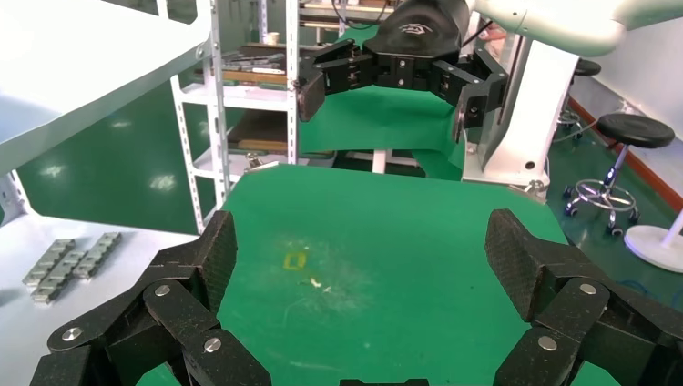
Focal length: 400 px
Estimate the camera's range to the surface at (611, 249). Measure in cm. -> Somewhere near 214.7 centimeters.
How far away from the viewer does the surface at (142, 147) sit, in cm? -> 272.4 centimeters or so.
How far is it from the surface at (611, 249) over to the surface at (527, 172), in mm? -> It comes to 639 millimeters.
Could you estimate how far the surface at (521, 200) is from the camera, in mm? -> 782 millimeters or so.
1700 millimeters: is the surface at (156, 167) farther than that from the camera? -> Yes.
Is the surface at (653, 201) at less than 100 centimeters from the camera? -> No.
